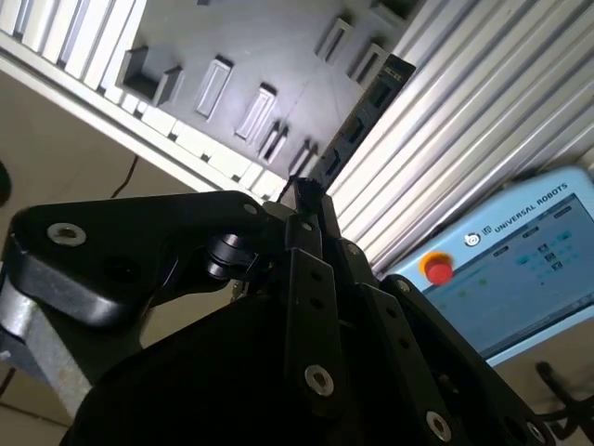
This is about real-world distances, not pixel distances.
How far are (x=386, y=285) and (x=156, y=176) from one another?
1.29 meters

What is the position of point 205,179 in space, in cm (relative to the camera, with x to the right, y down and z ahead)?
(-10.1, -4.7, 40.9)

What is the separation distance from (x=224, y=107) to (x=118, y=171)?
110.3 cm

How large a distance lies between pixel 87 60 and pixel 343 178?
280 mm

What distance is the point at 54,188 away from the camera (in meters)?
1.35

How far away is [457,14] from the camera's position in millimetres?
323

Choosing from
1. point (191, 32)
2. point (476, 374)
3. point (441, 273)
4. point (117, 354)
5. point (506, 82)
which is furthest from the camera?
point (441, 273)

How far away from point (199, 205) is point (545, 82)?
15.25 inches

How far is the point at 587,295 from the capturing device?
1.444 ft

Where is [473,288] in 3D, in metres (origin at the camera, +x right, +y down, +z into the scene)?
(0.215, 0.080, 0.442)

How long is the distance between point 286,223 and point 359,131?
0.173 ft

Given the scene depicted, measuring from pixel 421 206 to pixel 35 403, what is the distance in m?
2.25

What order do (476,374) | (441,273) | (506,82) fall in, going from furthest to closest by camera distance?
(441,273) → (506,82) → (476,374)

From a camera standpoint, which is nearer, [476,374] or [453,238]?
[476,374]

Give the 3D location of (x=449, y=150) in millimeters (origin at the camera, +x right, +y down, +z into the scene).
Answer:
(162, -75, 386)

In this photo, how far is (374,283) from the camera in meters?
0.11

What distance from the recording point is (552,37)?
1.084 ft

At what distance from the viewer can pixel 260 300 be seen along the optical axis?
8.8cm

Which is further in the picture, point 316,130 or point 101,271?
point 316,130

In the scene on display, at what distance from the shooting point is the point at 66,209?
0.08 m

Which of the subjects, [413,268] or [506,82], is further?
[413,268]

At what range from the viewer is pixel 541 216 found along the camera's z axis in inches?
15.31

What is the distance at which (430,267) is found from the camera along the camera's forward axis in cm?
40.5
